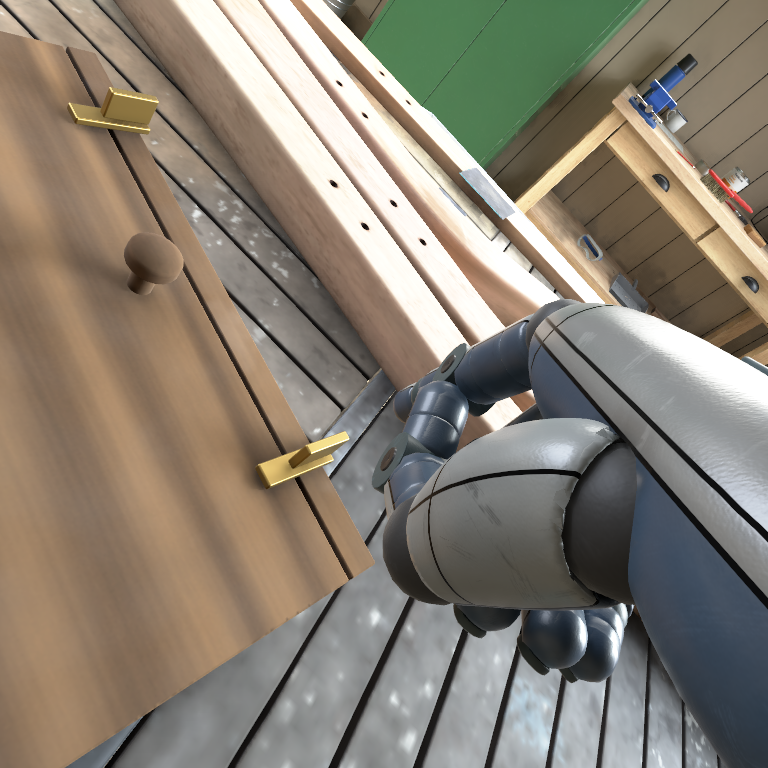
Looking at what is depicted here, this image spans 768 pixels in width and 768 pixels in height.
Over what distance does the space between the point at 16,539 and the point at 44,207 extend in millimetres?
186

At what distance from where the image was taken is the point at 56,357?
28.0cm

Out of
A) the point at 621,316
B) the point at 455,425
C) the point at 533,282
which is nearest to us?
the point at 621,316

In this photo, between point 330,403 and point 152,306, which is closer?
point 152,306

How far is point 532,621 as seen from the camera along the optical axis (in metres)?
0.12

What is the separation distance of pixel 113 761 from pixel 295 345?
15.70 inches

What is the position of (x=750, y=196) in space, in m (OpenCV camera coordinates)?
(1.926, -0.985, 3.086)

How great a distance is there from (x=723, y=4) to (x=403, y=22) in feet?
4.95

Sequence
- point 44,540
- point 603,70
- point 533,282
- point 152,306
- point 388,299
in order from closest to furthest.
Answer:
point 44,540 < point 152,306 < point 388,299 < point 533,282 < point 603,70

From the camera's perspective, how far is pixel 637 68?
301.1cm

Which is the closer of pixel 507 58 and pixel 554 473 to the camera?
pixel 554 473

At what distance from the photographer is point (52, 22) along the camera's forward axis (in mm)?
672

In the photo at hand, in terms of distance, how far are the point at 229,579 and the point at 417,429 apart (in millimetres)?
167

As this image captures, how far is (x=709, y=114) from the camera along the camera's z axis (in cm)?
298.5

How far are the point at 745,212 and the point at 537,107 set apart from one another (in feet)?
4.20

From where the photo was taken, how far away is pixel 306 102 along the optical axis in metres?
0.79

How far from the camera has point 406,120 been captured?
1140 mm

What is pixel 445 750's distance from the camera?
0.50 metres

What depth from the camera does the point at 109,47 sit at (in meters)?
0.71

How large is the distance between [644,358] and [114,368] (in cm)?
27.1

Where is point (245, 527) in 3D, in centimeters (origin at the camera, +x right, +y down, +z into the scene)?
(-7.0, 7.2, 29.5)

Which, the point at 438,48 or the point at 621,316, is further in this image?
the point at 438,48

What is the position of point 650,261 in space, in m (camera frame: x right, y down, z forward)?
(1.559, -0.717, 3.436)
